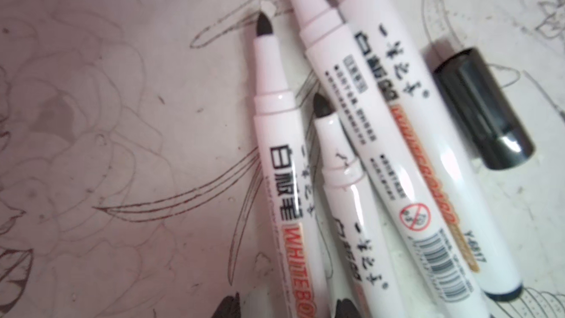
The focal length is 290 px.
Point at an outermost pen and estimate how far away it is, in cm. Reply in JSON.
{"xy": [283, 185], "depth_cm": 8.3}
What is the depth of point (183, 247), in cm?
9.4
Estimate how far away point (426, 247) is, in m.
0.089
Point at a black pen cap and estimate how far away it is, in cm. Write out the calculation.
Position in the image: (482, 110)
Opposite edges: (450, 57), (515, 167)
Apparent size = √((515 - 450)² + (167 - 57)²) = 128 px
Physical size ≈ 3.7 cm
Depth = focal length · physical size / apparent size = 290 · 3.7 / 128 = 8.4 cm
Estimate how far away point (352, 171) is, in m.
0.085
